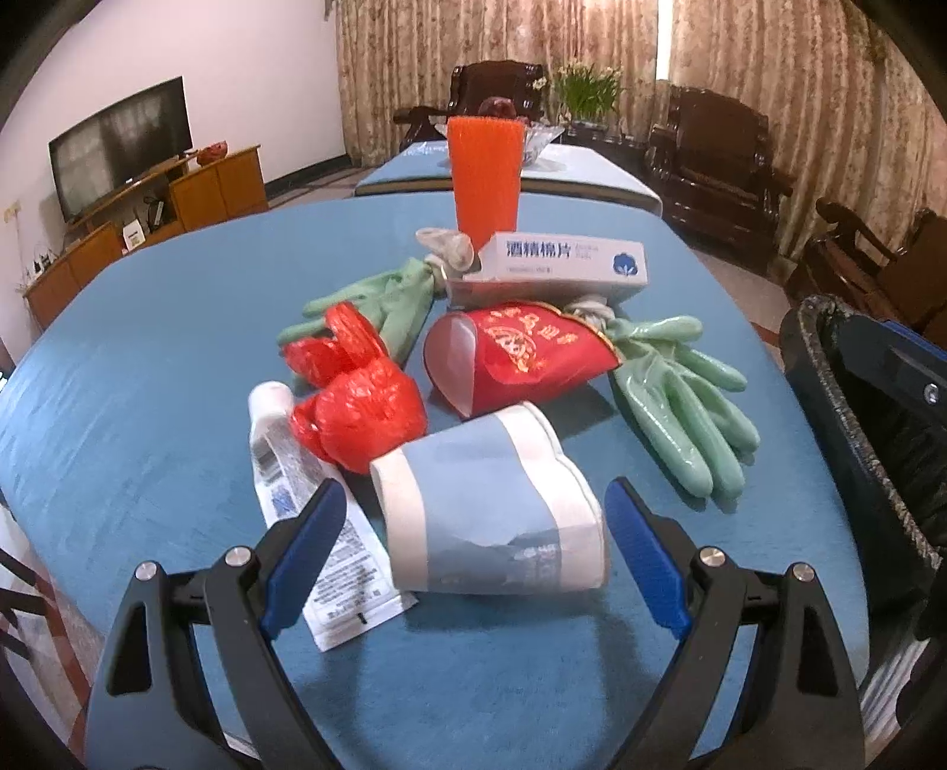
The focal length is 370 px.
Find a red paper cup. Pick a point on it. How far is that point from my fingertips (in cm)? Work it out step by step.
Where the fingertips would meet: at (475, 484), depth ~ 13.1 cm
Red paper cup: at (521, 361), depth ~ 16.0 cm
Ahead = object depth - fingertip depth = 16.0 - 13.1 = 2.9 cm
Right of the fingertips ~ 2.0 cm
Down from the fingertips ~ -4.7 cm
Distance = sqrt(ahead**2 + right**2 + down**2) = sqrt(2.9**2 + 2.0**2 + (-4.7)**2) = 5.9 cm
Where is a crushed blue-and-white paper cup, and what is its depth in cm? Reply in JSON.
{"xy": [490, 504], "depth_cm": 11.3}
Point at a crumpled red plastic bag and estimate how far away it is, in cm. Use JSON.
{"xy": [354, 390], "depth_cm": 14.6}
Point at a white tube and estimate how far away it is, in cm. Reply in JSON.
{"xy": [287, 481], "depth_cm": 15.2}
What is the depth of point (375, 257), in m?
0.325
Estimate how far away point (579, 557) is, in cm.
10.7
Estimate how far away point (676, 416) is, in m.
0.167
